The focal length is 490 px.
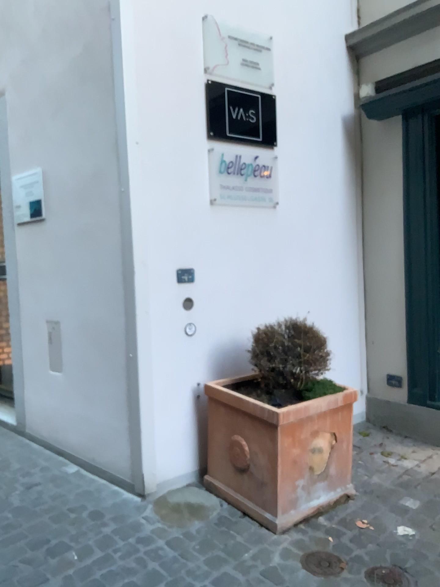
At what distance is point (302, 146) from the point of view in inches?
124

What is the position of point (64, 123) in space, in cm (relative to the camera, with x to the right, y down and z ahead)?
(-87, -92, 279)

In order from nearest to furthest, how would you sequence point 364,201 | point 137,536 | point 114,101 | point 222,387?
point 137,536
point 114,101
point 222,387
point 364,201

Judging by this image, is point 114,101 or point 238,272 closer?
point 114,101

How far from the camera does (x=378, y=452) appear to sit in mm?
3057

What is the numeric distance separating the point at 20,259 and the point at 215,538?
216cm

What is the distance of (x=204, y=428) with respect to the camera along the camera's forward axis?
262cm

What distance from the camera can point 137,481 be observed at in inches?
99.4

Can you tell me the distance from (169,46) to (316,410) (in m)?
1.96

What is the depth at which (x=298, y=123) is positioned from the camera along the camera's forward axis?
3125 mm

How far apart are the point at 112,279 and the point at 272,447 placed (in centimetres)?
115

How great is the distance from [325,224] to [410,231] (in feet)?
1.76

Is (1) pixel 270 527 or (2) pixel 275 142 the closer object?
(1) pixel 270 527

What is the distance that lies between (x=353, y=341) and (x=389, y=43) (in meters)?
2.02

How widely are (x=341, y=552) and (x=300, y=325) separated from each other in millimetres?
997

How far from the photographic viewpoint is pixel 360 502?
2436 mm

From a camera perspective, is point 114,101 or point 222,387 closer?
point 114,101

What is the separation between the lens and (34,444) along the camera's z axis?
3227 millimetres

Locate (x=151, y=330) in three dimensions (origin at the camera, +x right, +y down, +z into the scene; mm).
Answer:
(-343, 218, 2504)

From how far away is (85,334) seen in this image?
109 inches

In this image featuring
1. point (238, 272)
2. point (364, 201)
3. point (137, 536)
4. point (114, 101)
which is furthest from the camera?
point (364, 201)

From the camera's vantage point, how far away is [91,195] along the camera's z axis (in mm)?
2660

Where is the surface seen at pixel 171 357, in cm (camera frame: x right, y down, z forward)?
(-25, 37, 259)
